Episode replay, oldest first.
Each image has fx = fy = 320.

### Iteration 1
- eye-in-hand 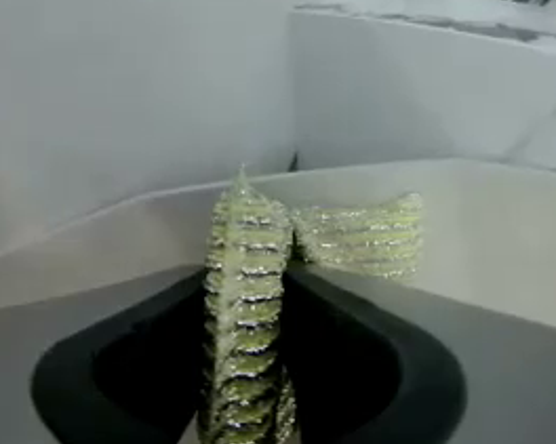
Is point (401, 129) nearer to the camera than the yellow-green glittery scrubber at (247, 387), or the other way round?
the yellow-green glittery scrubber at (247, 387)

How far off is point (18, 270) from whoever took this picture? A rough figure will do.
0.10 m

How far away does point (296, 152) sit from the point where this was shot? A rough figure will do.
0.19 m


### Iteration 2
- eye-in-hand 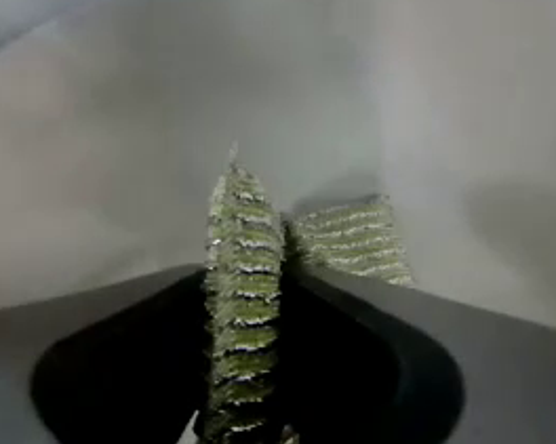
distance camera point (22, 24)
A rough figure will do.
0.09 m

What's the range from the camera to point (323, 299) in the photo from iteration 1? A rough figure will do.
0.09 m

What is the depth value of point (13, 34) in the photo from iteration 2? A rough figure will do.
0.08 m

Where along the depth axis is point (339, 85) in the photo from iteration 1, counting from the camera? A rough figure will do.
0.14 m

